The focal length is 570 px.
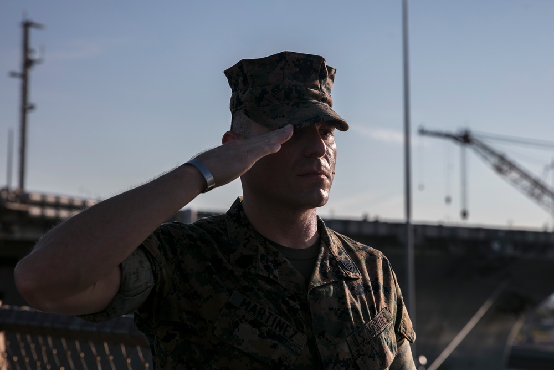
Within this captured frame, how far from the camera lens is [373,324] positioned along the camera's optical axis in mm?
2344

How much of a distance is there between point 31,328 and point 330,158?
2.91 metres

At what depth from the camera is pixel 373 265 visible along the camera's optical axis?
260 centimetres

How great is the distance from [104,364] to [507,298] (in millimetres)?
37547

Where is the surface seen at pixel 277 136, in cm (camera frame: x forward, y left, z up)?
(215, 0, 18)

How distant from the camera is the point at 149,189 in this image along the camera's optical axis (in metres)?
1.87

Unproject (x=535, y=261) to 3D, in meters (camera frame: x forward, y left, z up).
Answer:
(35.97, -16.24, -4.80)

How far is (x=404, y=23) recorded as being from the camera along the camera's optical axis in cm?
2466

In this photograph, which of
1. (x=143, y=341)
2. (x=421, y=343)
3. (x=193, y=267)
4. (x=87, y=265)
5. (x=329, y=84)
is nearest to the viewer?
(x=87, y=265)

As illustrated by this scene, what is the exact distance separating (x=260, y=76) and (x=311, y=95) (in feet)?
0.79

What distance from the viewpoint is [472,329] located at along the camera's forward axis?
38.4m

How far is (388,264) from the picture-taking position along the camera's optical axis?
266 centimetres

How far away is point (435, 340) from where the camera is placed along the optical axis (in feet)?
120

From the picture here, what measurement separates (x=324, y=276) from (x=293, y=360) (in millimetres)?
373

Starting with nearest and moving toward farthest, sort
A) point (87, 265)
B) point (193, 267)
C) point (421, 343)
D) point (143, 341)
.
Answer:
point (87, 265)
point (193, 267)
point (143, 341)
point (421, 343)

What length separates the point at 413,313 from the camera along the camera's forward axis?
25.7 metres

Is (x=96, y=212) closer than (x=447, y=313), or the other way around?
(x=96, y=212)

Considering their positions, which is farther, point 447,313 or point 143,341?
point 447,313

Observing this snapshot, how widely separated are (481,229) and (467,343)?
28.3 ft

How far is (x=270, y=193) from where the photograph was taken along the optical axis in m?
2.37

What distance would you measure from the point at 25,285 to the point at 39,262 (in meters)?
0.08

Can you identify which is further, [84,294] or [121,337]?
[121,337]

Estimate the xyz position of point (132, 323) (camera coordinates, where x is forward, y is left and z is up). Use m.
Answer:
(3.54, 0.89, -0.86)
